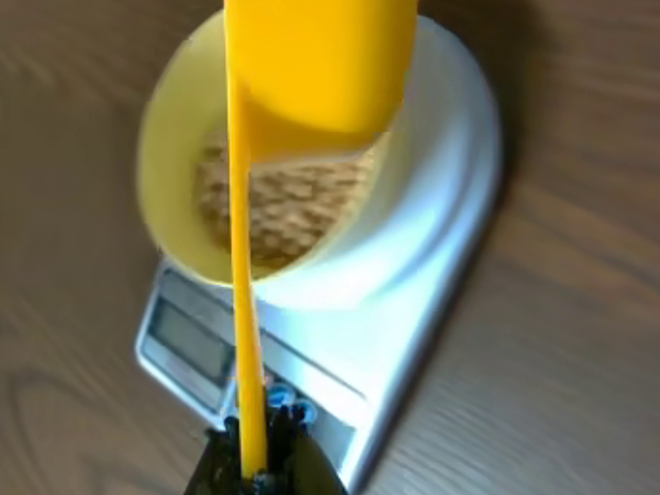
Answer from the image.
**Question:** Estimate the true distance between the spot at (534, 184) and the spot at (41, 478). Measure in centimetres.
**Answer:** 36 centimetres

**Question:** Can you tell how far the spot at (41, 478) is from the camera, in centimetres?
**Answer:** 40 centimetres

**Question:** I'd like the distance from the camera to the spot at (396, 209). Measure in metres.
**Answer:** 0.26 metres

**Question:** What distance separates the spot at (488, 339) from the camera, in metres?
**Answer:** 0.27 metres

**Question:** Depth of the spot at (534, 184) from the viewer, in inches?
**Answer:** 11 inches

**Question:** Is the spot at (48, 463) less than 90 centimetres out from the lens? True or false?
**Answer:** true

